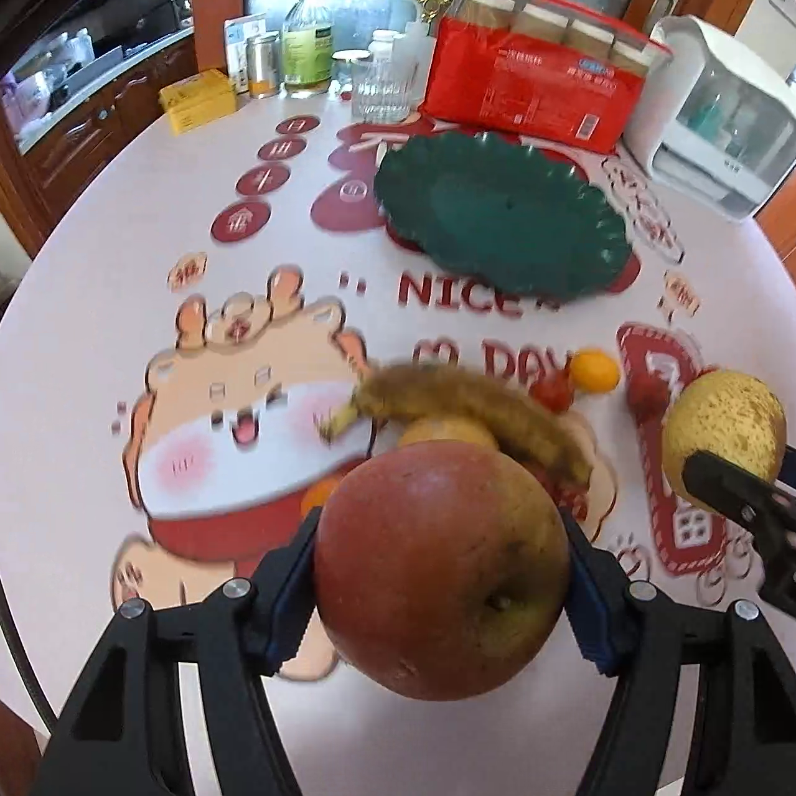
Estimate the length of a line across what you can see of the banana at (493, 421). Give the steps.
Actual size ≈ 12.5 cm
Endpoints: (352, 397), (571, 435)
Size in the image = √((571 − 352)² + (435 − 397)²) = 222 px
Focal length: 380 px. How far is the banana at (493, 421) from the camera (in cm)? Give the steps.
Distance = focal length × actual size / size in the image = 380 × 12.5 / 222 = 21.4 cm
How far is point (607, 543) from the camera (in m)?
0.220
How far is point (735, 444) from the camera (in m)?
0.117
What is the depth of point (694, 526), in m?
0.234
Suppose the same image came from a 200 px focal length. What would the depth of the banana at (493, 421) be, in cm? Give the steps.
Distance = focal length × actual size / size in the image = 200 × 12.5 / 222 = 11.3 cm
